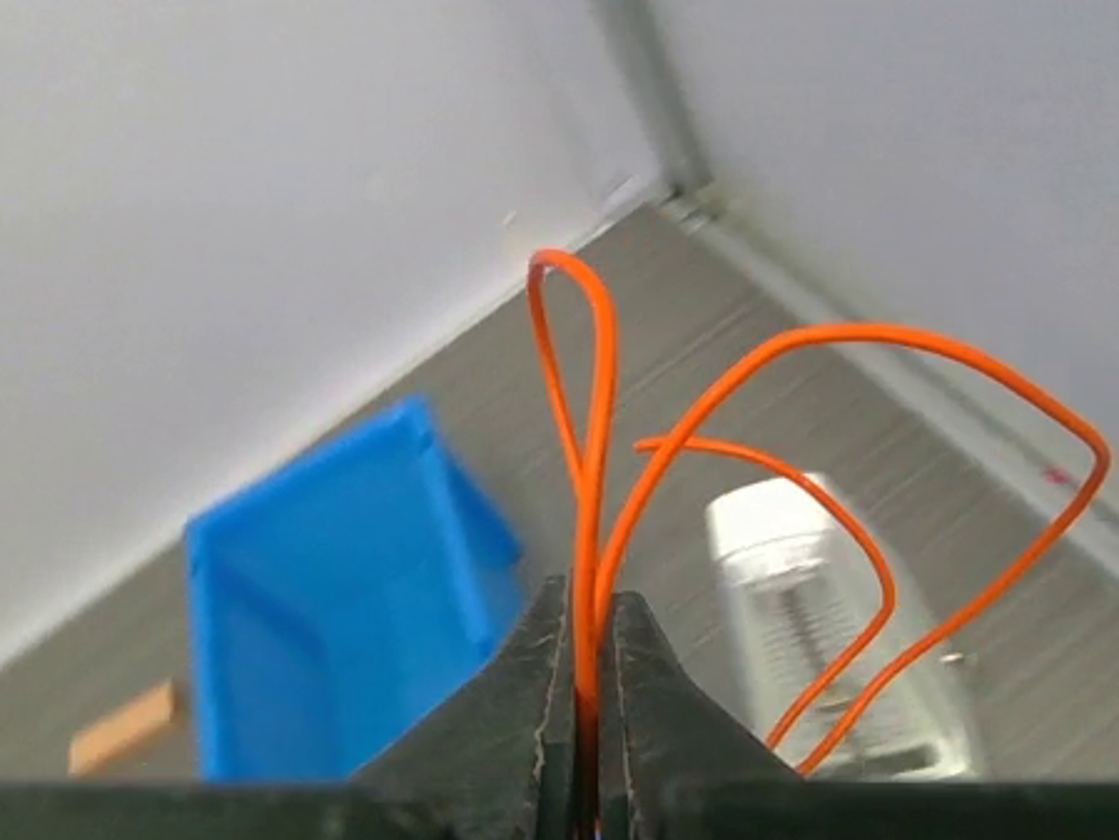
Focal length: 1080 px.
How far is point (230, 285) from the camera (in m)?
0.699
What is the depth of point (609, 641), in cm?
11.7
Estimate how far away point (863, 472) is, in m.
0.582
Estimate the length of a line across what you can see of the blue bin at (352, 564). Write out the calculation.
Actual span: about 18.1 cm
Edges: (195, 688), (500, 513)
Span in pixels = sqrt((500 - 195)^2 + (688 - 513)^2) = 352 px
